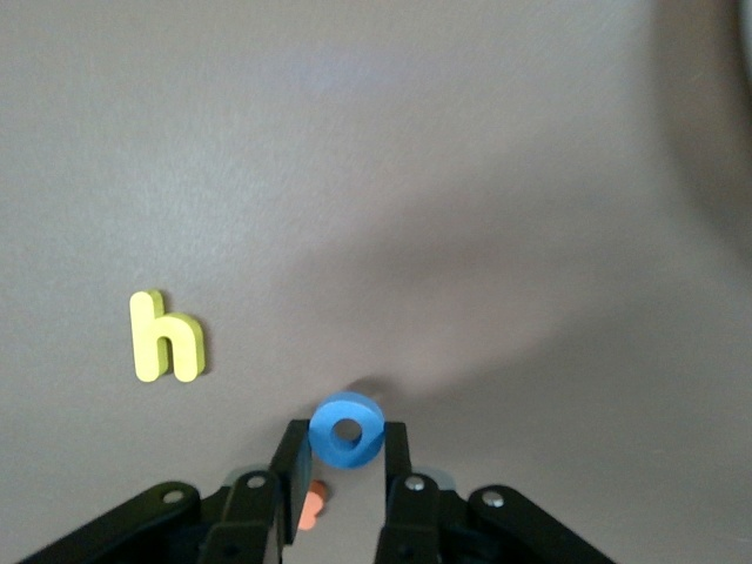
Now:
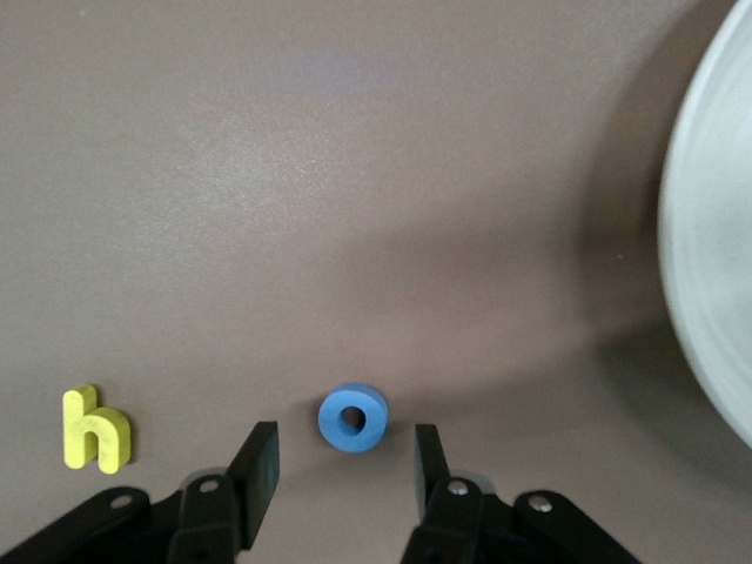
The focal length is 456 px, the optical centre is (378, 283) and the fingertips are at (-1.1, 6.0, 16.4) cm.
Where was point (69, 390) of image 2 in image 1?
[136, 292]
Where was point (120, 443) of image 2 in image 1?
[196, 346]
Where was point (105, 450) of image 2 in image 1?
[180, 355]
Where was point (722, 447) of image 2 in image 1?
out of view
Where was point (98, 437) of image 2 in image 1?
[172, 342]
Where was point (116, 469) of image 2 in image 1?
[194, 376]
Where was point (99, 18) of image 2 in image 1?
out of view
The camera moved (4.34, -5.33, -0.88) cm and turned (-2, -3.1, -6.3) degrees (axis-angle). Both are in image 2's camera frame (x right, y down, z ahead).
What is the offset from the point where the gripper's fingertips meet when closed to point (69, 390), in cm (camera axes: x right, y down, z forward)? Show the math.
Same point in image 1: (136, 292)
Lens distortion: small
Corrected for the turn = (136, 292) rotated by (2, 3.1, 6.3) degrees = (168, 251)
Disparity in y = 251 - 390 = -139 px
Pixels from centre = 251 - 283 = -32 px
Depth = (focal length × move down - pixels from centre × move ahead) / disparity = (456 × (-5.33) - (-32) × (-0.88)) / (-139) = (-2430.48 - 28.16) / (-139) = -2458.64 / (-139) = 17.7 cm
Right of the camera = (x - centre x) × depth / focal length = (69 - 378) × 17.7 / 456 = -12.0 cm
Down from the camera = (y - centre y) × depth / focal length = (390 - 283) × 17.7 / 456 = 4.2 cm
Offset = (right, down, depth) - fingertips = (-12.0, 4.2, 17.7) - (-1.1, 6.0, 16.4) = (-10.9, -1.8, 1.3) cm
Between the fingers? no
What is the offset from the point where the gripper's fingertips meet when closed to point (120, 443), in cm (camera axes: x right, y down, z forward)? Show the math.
Same point in image 1: (196, 346)
Lens distortion: small
Corrected for the turn = (196, 346) rotated by (2, 3.1, 6.3) degrees = (220, 310)
Disparity in y = 310 - 443 = -133 px
Pixels from centre = 310 - 283 = 27 px
Depth = (focal length × move down - pixels from centre × move ahead) / disparity = (456 × (-5.33) - 27 × (-0.88)) / (-133) = (-2430.48 - (-23.76)) / (-133) = -2406.72 / (-133) = 18.1 cm
Right of the camera ≈ -10.4 cm
Down from the camera ≈ 6.4 cm
Offset = (right, down, depth) - fingertips = (-10.4, 6.4, 18.1) - (-1.1, 6.0, 16.4) = (-9.3, 0.4, 1.7) cm
Between the fingers? no
